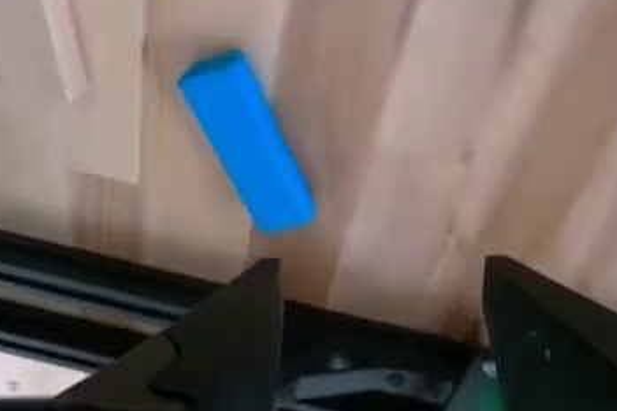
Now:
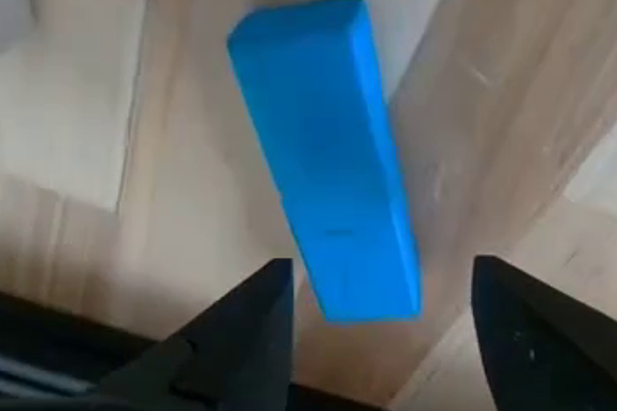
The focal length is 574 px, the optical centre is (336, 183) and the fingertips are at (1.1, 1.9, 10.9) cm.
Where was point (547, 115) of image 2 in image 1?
[352, 98]
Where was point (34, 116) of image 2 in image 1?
[92, 134]
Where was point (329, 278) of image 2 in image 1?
[257, 204]
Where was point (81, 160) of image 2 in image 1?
[118, 157]
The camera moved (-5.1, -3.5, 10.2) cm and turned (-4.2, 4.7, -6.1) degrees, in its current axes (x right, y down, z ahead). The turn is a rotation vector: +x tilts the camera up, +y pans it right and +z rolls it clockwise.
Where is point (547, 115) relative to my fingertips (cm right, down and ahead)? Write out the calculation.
In image 1: (352, 98)
Lens distortion: small
Without the rotation = (352, 98) rotated by (4.2, -4.7, 6.1) degrees = (316, 54)
Parallax in x = 316 - 547 = -231 px
Pixels from centre = 316 - 336 = -20 px
Depth = (focal length * move right - pixels from centre * move ahead) / parallax = (574 * (-5.1) - (-20) * 10.2) / (-231) = (-2927.4 - (-204)) / (-231) = -2723.4 / (-231) = 11.8 cm
Right of the camera = (x - centre x) * depth / focal length = (547 - 336) * 11.8 / 574 = 4.3 cm
Down from the camera = (y - centre y) * depth / focal length = (115 - 183) * 11.8 / 574 = -1.4 cm
From the fingertips = (right, down, depth) - fingertips = (4.3, -1.4, 11.8) - (1.1, 1.9, 10.9) = (3.2, -3.3, 0.9) cm
Between the fingers? no
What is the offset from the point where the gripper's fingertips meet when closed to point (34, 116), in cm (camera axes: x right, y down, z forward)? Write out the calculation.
In image 1: (92, 134)
Lens distortion: small
Without the rotation = (92, 134) rotated by (4.2, -4.7, 6.1) degrees = (41, 59)
Parallax in y = 59 - 116 = -57 px
Pixels from centre = 59 - 183 = -124 px
Depth = (focal length * move down - pixels from centre * move ahead) / parallax = (574 * (-3.5) - (-124) * 10.2) / (-57) = (-2009 - (-1264.8)) / (-57) = -744.2 / (-57) = 13.1 cm
Right of the camera = (x - centre x) * depth / focal length = (34 - 336) * 13.1 / 574 = -6.9 cm
Down from the camera = (y - centre y) * depth / focal length = (116 - 183) * 13.1 / 574 = -1.5 cm
From the fingertips = (right, down, depth) - fingertips = (-6.9, -1.5, 13.1) - (1.1, 1.9, 10.9) = (-8.0, -3.4, 2.2) cm
Between the fingers? no
